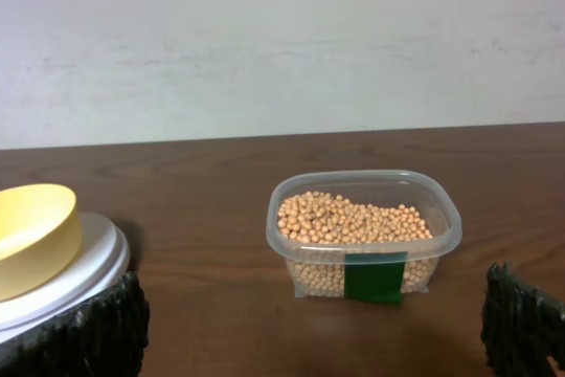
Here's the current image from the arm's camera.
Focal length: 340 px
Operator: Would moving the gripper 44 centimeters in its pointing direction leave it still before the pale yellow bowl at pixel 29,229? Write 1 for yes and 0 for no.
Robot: 0
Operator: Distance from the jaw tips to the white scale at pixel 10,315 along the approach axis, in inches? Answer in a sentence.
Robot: Ignoring sideways offset, the white scale at pixel 10,315 is ahead of the fingertips along the gripper's axis by 4.8 inches.
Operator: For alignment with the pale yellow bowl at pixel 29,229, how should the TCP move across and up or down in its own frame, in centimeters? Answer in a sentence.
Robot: Move the gripper 26.8 centimeters to the left and 10.0 centimeters down.
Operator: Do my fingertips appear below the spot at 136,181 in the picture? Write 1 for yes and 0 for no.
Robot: 1.
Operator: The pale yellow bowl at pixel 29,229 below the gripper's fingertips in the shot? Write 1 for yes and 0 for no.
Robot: 0.
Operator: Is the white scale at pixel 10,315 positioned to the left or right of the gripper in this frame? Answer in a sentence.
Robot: Measured against the claw, the white scale at pixel 10,315 lies left.
